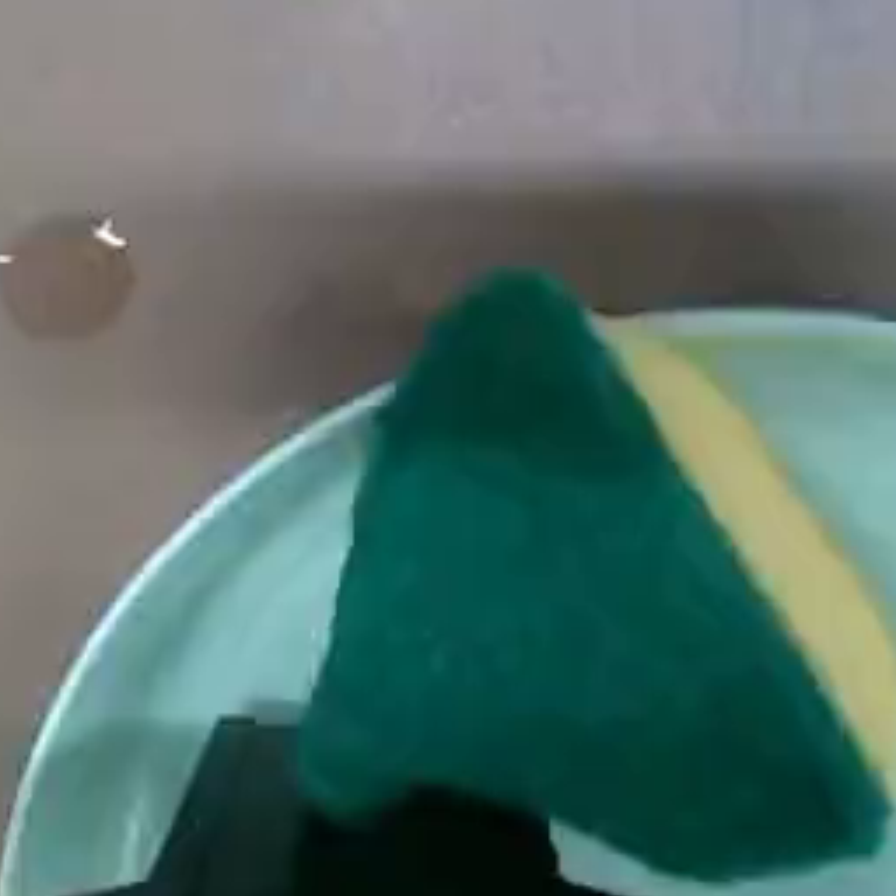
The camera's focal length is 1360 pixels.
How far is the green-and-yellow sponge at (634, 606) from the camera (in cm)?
14.0
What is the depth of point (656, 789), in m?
0.132
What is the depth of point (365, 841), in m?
0.125
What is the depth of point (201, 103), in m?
0.168
